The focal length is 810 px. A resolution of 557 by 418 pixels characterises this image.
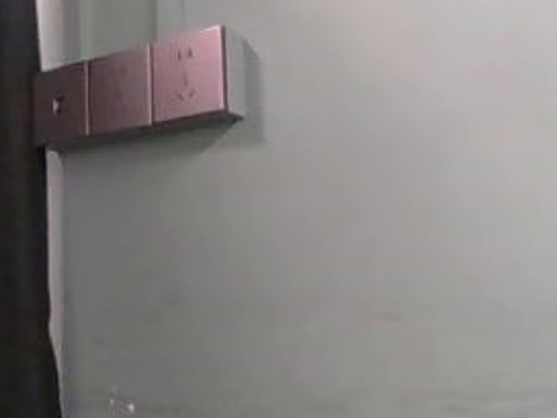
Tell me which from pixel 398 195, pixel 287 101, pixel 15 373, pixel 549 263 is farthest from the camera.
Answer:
pixel 15 373

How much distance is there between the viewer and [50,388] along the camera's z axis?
87.5 centimetres

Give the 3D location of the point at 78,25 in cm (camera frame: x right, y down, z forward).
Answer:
(-23.5, -21.6, 92.6)

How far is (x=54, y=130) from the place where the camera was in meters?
0.89

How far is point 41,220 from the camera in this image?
0.90 meters

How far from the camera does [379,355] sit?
0.73 metres

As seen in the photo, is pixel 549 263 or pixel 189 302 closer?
pixel 549 263

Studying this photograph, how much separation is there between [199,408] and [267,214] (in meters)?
0.21

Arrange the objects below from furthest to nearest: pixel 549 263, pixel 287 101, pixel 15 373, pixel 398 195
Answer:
pixel 15 373 > pixel 287 101 > pixel 398 195 > pixel 549 263

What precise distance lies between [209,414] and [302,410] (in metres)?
0.10

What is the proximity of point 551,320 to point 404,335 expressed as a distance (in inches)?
4.74

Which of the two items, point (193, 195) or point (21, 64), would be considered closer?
point (193, 195)

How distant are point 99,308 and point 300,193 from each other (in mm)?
276

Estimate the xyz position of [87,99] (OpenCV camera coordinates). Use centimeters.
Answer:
(-20.9, -12.0, 86.3)

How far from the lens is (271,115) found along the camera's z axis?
800mm

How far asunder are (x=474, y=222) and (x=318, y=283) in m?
0.15

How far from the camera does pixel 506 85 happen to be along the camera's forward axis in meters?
0.70

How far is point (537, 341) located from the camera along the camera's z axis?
2.208ft

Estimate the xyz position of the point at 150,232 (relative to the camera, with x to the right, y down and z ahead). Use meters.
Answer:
(-0.138, 0.025, 0.861)

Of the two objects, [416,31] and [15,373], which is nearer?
[416,31]

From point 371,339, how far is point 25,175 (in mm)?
431

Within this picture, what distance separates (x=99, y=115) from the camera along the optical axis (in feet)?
2.80

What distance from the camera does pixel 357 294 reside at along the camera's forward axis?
74.6 centimetres
